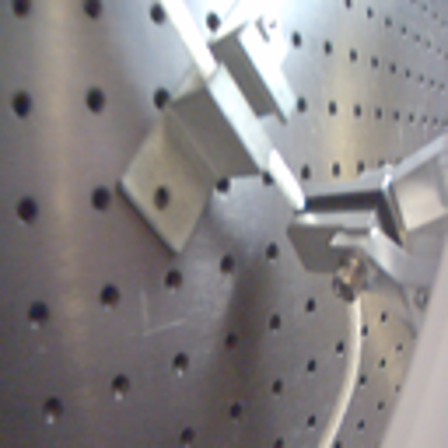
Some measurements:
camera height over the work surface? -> 0.119 m.
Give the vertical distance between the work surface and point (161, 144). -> 0.000 m.
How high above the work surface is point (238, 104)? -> 0.029 m.
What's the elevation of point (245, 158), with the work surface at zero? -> 0.025 m.
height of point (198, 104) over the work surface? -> 0.020 m.
